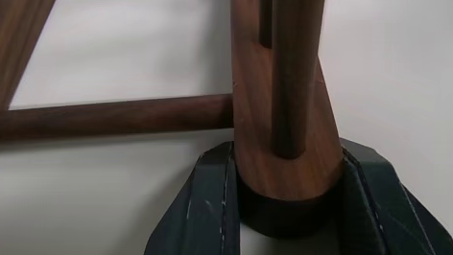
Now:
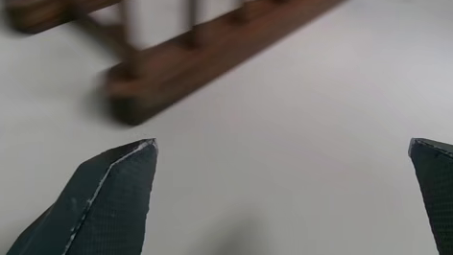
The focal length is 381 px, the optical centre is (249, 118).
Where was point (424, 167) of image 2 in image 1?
on the gripper
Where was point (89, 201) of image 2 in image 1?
on the gripper
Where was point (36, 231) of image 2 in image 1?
on the gripper
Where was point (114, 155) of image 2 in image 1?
on the gripper
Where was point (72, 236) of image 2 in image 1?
on the gripper
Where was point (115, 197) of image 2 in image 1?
on the gripper
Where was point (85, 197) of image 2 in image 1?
on the gripper
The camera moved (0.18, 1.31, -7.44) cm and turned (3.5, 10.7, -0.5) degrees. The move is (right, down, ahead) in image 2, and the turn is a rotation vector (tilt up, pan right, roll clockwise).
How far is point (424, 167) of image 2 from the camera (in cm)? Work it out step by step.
Same point in image 1: it moves with the camera, so can't triangulate
Estimated depth ≈ 9.7 cm
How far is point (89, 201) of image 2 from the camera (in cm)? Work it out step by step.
Same point in image 1: it moves with the camera, so can't triangulate
Estimated depth ≈ 6.6 cm
